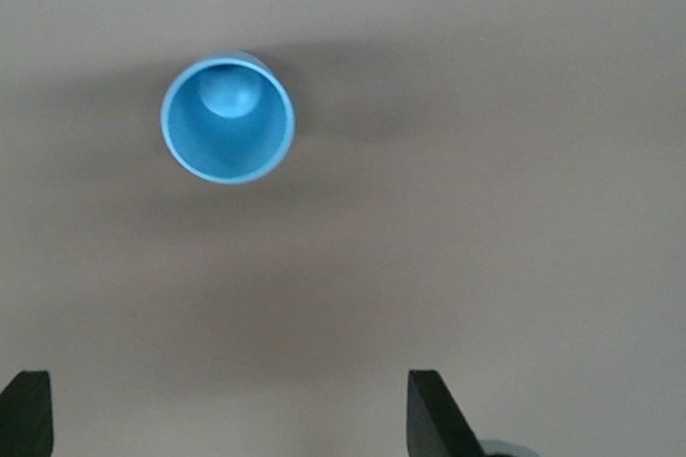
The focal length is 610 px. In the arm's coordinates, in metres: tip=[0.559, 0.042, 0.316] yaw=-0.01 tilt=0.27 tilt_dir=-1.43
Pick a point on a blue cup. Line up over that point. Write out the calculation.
Blue cup: at (227, 117)
Spot straight below the gripper: (237, 96)
Error right in the picture ≈ -0.008 m
Error up in the picture ≈ -0.016 m
Picture right, in the arm's axes = (cos(yaw), sin(yaw)) = (cos(-0.01), sin(-0.01)) = (1.000, -0.010)
Picture up, in the arm's axes = (-sin(yaw), cos(yaw)) = (0.010, 1.000)
Move = error right * picture right + error up * picture up = -0.008 * (1.000, -0.010) + (-0.016) * (0.010, 1.000) = (-0.008, -0.016) m
Goal = tip + move = (0.559, 0.042) + (-0.008, -0.016) = (0.551, 0.026) m
Length of the move = sqrt((-0.008)^2 + (-0.016)^2) = 0.018 m
Lined up before the move (within 0.02 m)? 0.018 < 0.02, so yes
